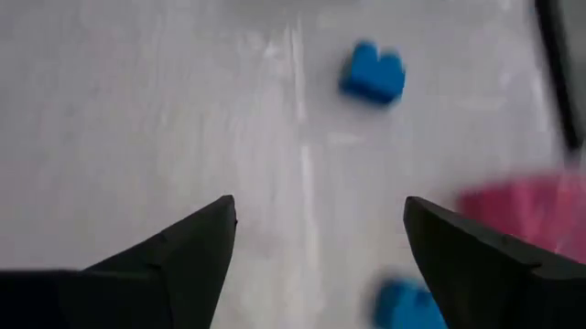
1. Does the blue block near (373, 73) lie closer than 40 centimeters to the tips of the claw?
Yes
